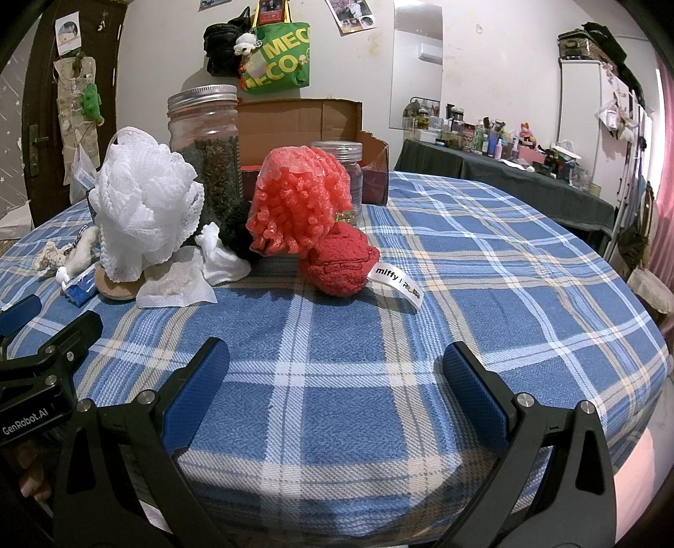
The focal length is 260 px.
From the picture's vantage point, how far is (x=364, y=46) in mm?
994

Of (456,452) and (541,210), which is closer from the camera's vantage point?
(456,452)

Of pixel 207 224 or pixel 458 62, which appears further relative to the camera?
pixel 458 62

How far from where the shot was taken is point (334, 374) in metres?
0.10

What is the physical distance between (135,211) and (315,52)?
142.6 centimetres

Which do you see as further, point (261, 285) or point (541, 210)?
point (541, 210)

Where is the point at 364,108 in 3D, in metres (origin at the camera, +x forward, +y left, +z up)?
(1.193, -0.156, 0.853)

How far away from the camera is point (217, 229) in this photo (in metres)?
0.17

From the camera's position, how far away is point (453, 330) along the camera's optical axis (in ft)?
0.40

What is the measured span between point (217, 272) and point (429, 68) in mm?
1557

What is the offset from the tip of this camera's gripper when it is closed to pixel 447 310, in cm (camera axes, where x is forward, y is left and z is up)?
(0.7, -6.2, 1.3)

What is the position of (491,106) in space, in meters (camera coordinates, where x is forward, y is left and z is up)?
(1.146, -0.958, 0.993)

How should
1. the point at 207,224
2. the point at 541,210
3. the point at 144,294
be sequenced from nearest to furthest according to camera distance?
1. the point at 144,294
2. the point at 207,224
3. the point at 541,210

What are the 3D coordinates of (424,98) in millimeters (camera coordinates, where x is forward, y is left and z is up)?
(1157, -499, 942)

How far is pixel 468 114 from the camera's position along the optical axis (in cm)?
118.8

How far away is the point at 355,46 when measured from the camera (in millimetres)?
994

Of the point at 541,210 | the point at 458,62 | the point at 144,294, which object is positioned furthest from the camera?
the point at 458,62

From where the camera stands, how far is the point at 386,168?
268 mm

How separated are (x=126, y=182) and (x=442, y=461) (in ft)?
0.61

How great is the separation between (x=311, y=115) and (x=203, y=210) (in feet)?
1.25

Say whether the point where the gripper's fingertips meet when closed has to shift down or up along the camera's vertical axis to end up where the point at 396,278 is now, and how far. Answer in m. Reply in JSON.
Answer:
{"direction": "up", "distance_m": 0.032}

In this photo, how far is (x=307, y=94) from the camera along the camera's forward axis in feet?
3.74

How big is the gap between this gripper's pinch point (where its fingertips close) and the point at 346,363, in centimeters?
2.4

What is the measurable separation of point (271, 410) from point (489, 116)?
1.77m

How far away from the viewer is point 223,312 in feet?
0.42

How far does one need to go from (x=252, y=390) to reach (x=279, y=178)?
0.09m

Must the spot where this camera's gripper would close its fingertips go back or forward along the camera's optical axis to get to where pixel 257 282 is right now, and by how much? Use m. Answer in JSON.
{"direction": "forward", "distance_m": 0.026}
